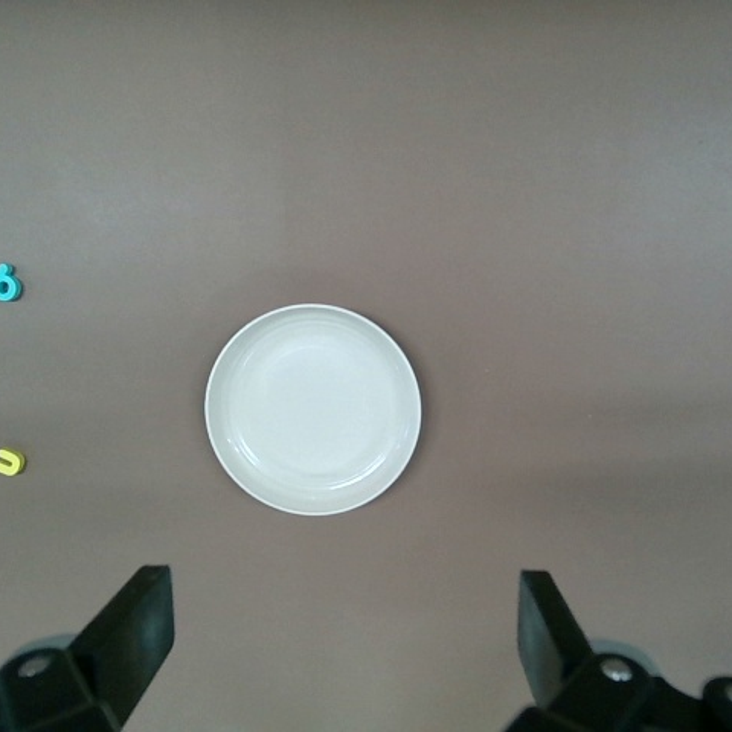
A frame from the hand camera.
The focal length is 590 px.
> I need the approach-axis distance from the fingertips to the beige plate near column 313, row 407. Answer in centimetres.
39.6 cm
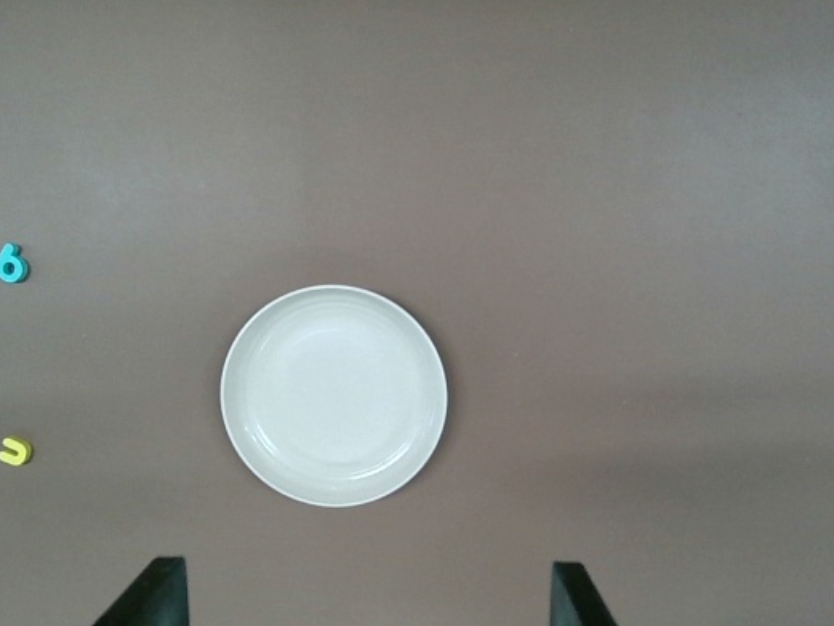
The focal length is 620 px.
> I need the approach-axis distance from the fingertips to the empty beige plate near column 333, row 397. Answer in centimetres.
39.7 cm
